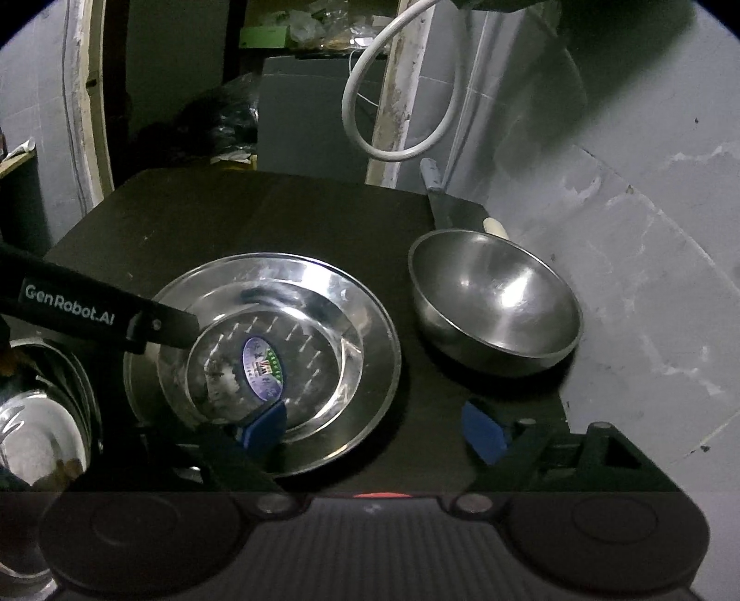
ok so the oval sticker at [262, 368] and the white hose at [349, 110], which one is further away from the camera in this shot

white hose

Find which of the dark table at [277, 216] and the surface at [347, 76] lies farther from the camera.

surface at [347, 76]

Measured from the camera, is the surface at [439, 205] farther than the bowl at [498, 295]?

Yes.

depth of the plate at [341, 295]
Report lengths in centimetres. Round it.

21

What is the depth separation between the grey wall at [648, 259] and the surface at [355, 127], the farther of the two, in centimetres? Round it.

33

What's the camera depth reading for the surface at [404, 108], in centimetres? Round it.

56

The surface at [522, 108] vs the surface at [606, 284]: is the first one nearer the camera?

No.

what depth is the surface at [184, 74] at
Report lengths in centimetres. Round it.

114

